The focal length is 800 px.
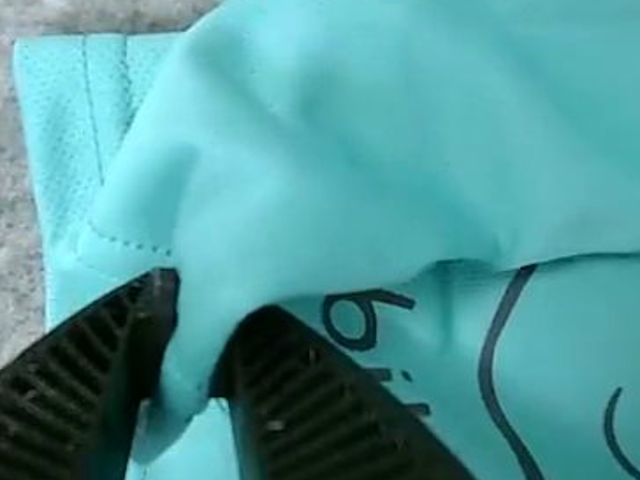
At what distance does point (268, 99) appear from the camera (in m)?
0.12

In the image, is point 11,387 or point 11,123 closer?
point 11,387

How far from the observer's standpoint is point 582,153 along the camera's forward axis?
0.13 m

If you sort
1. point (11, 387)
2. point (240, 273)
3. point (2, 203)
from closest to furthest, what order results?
1. point (11, 387)
2. point (240, 273)
3. point (2, 203)

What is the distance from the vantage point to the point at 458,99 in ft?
0.42

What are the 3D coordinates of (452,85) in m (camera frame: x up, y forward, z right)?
(0.024, 0.128, 0.021)

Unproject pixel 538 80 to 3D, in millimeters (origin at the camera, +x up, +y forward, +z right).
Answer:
(25, 130, 34)

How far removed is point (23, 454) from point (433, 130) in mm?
77

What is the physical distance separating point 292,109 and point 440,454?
55mm

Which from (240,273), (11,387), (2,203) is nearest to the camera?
(11,387)

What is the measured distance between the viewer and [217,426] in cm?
13.8

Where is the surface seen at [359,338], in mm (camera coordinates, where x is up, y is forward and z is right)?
(-16, 137, 6)

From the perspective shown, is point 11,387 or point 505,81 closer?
point 11,387

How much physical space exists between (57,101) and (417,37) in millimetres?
62

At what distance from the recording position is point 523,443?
0.14m

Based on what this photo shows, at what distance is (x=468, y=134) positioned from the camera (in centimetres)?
13.0

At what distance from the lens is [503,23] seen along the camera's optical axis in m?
0.13

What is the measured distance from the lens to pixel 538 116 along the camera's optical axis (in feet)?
0.43

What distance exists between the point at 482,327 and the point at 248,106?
2.17 inches

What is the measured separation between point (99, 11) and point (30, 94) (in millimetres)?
19

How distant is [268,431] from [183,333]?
26 millimetres

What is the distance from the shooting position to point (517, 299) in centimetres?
14.1
